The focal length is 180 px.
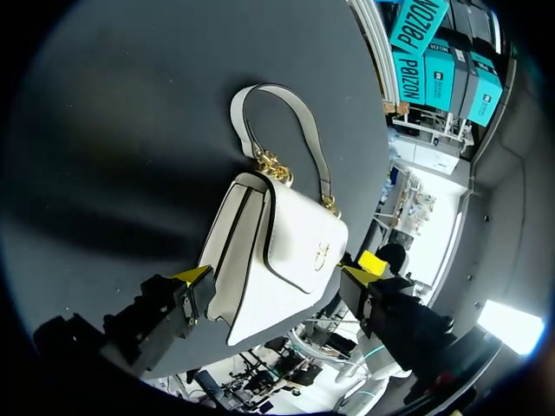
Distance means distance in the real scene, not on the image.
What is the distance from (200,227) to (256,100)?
11.3cm

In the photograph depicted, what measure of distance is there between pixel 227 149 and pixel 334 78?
0.628 feet

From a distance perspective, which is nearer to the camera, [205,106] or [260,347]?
[205,106]

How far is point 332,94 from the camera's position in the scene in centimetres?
21.0

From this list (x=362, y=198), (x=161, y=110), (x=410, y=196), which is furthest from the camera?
(x=410, y=196)

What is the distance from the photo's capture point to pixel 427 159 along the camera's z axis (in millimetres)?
3099

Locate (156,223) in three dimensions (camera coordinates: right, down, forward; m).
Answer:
(-0.083, 0.011, 0.107)

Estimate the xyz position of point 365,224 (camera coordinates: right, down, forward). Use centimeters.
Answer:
(33.1, 6.5, 63.1)

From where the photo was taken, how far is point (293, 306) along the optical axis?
182 millimetres

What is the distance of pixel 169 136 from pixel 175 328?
106 mm

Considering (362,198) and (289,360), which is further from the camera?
(289,360)

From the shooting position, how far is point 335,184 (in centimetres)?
29.8

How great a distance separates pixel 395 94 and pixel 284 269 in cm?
101.7

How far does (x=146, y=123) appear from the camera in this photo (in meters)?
0.08

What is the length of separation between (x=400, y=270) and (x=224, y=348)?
1.092 feet

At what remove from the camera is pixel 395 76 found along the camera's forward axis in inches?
22.40

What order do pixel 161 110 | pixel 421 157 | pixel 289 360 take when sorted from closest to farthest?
pixel 161 110 → pixel 289 360 → pixel 421 157

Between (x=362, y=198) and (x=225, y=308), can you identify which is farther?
(x=362, y=198)

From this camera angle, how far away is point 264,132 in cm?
15.3

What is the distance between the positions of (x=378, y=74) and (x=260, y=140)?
942 millimetres

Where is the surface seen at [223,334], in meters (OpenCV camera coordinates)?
(-0.076, 0.180, 0.205)

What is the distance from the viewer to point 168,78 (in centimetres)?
7.8

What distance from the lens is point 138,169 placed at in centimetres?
8.7
